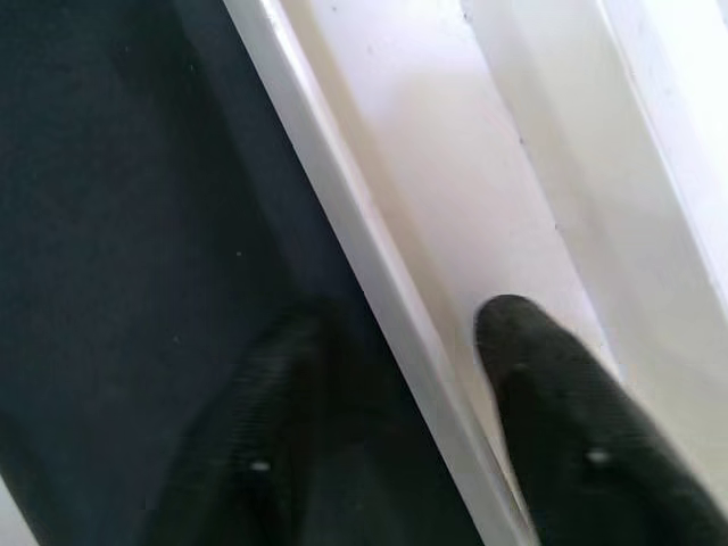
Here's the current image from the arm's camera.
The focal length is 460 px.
[request] Which is the more faraway one, the spot at pixel (503, 113) or the spot at pixel (330, 141)?
[reply] spot at pixel (503, 113)
[request] Camera distance of the spot at pixel (444, 90) (inches)? Number only.
[reply] 4.9
[request] From where the camera stands, is the spot at pixel (60, 242) or the spot at pixel (611, 320) closer?
[reply] spot at pixel (60, 242)
